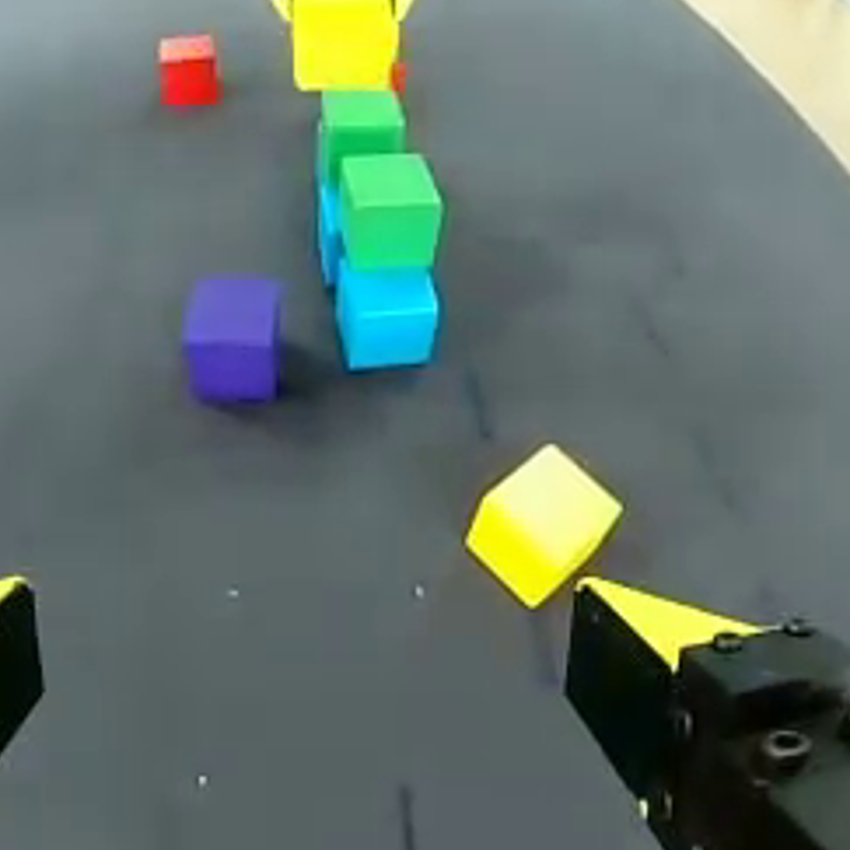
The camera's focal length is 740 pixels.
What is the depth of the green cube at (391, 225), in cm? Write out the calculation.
Real size ≈ 4.0 cm
Edge pixels: (391, 155), (391, 267)
Size in the image = 267 - 155 = 112 px
Distance = focal length * real size / size in the image = 740 * 4.0 / 112 = 26.4 cm
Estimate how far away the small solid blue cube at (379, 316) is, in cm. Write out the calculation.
Real size ≈ 3.5 cm
Edge pixels: (337, 316), (438, 316)
Size in the image = 438 - 337 = 101 px
Distance = focal length * real size / size in the image = 740 * 3.5 / 101 = 25.6 cm
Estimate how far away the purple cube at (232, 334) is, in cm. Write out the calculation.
Real size ≈ 4.2 cm
Edge pixels: (232, 278), (232, 400)
Size in the image = 400 - 278 = 122 px
Distance = focal length * real size / size in the image = 740 * 4.2 / 122 = 25.5 cm
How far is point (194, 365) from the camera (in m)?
0.244
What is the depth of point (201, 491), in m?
0.232
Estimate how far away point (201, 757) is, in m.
0.172
